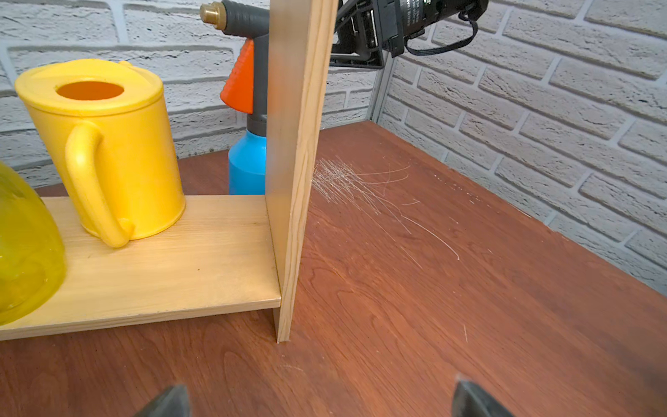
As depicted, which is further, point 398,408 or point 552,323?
point 552,323

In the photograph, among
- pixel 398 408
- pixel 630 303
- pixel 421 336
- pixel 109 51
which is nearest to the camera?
pixel 398 408

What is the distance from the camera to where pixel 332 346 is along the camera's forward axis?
29.7 cm

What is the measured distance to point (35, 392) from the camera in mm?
216

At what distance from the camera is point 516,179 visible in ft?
2.08

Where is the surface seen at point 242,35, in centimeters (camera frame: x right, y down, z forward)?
(-9.0, -15.6, 28.7)

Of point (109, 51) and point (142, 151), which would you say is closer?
point (142, 151)

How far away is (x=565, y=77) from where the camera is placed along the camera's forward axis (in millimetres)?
540

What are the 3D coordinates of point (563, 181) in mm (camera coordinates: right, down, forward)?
(446, -45, 576)

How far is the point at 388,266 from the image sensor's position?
40.1 cm

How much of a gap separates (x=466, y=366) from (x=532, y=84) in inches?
20.51

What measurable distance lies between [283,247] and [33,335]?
0.616 feet

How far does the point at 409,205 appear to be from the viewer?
0.53 metres

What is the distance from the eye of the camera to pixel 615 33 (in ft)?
1.59

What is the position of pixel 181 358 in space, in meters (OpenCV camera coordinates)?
(-0.146, 0.136, 0.258)

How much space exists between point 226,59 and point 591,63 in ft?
2.03

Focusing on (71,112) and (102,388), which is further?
(102,388)

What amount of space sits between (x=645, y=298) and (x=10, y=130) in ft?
3.13

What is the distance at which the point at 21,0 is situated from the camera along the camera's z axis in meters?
0.33

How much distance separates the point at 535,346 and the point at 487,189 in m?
0.41

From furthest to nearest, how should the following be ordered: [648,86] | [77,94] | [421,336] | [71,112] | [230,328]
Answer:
[648,86]
[421,336]
[230,328]
[77,94]
[71,112]

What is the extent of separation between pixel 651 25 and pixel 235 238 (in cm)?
65.0

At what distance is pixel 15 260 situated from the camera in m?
0.18
